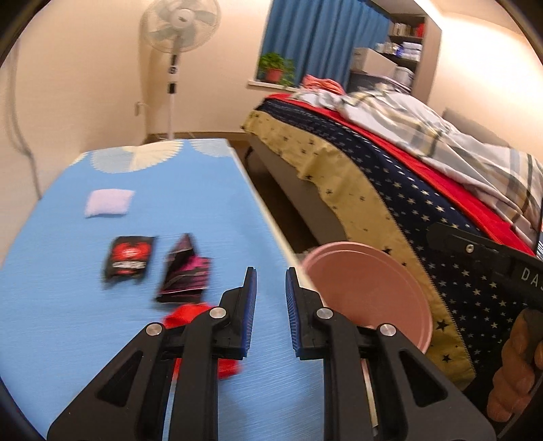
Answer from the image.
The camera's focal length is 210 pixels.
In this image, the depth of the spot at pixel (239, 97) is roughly 134.7 centimeters.
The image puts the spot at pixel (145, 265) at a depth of 19.9 centimeters.
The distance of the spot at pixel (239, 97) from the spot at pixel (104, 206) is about 141.3 centimeters.
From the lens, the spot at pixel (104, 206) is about 25.5 centimeters away.
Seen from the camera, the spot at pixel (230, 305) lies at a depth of 8.4 centimeters.
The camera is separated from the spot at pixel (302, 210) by 68.5 centimeters.
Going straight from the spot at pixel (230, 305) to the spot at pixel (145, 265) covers 16.9 centimeters.
